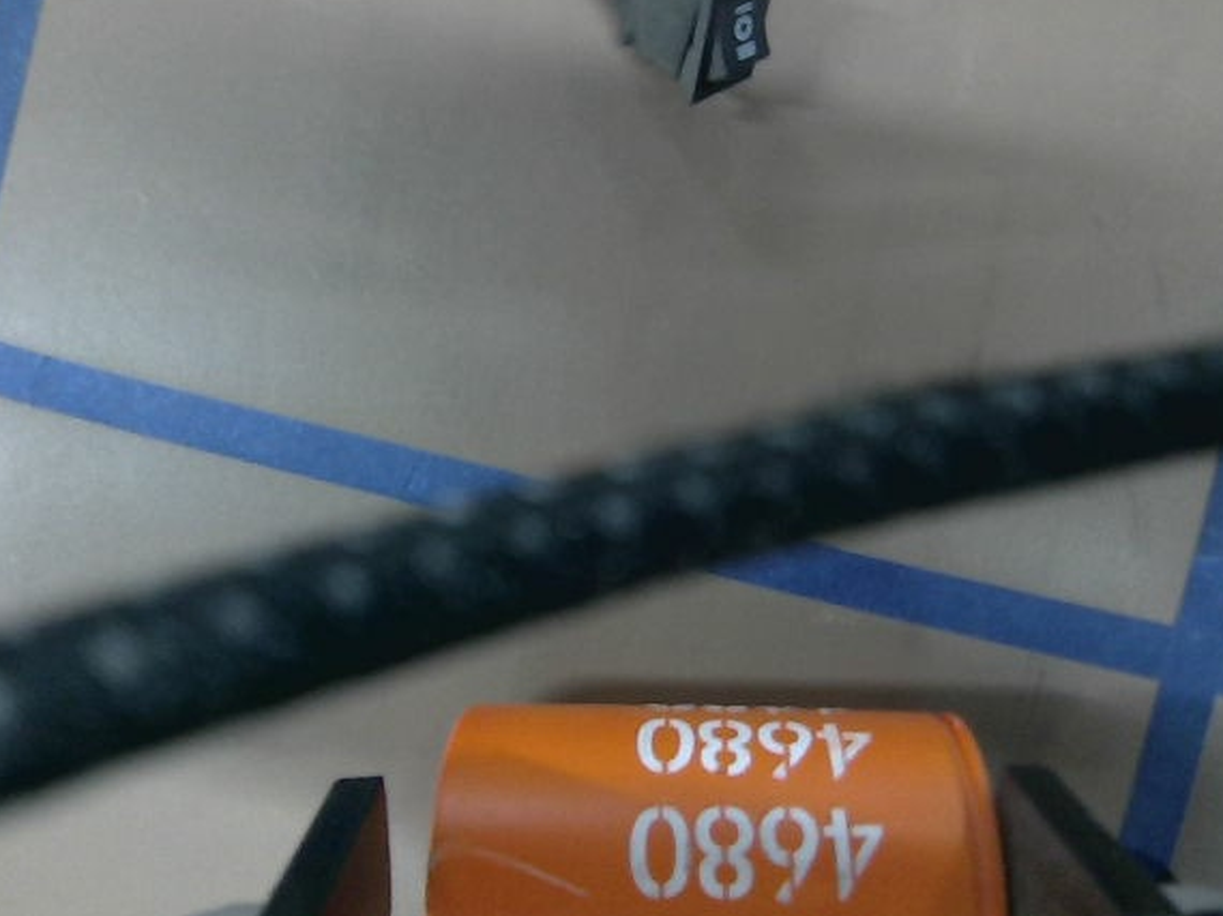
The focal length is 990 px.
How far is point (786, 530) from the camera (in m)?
0.181
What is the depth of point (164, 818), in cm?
19.2
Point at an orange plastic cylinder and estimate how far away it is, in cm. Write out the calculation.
Location: (597, 824)
Endpoints: (436, 826), (996, 826)
Size in pixels = 996 - 436 = 560 px
True size: about 7.8 cm
Depth = focal length * true size / size in pixels = 990 * 7.8 / 560 = 13.8 cm
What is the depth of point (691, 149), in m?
0.182
